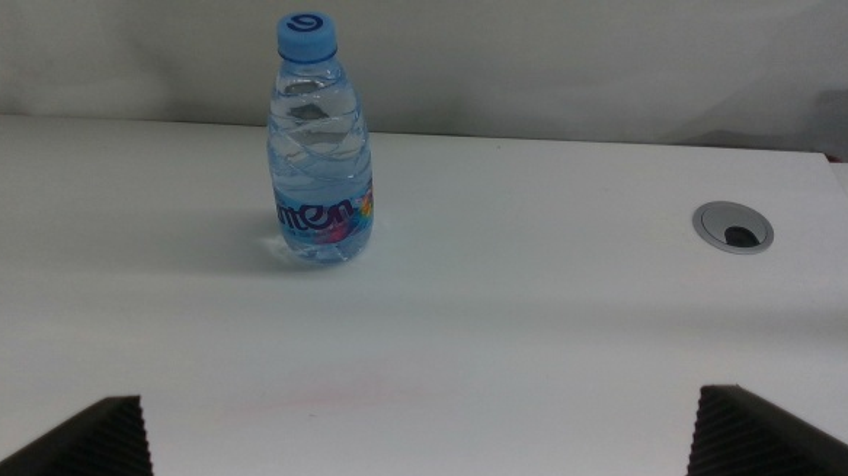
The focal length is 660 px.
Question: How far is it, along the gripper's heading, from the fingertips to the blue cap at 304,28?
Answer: roughly 27.1 centimetres

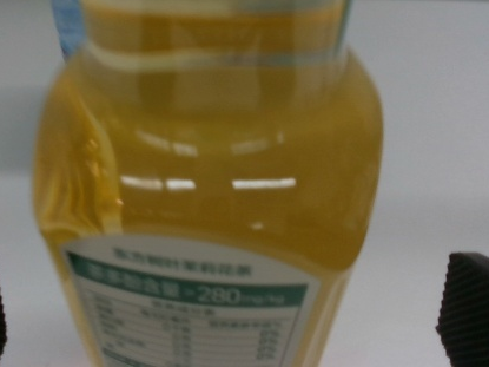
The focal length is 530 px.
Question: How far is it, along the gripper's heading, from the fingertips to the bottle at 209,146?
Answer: roughly 15.5 centimetres

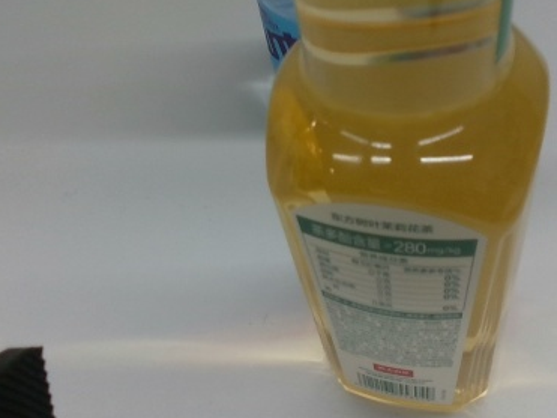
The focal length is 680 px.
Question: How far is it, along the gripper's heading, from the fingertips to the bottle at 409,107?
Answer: roughly 3.4 centimetres

